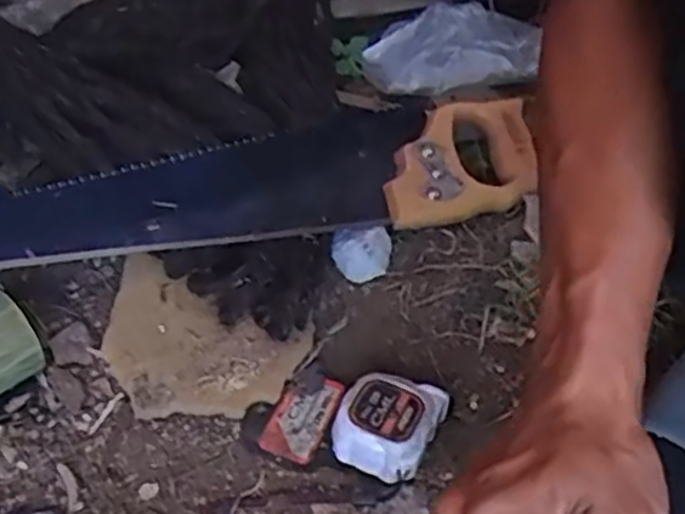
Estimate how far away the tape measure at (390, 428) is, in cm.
48.8
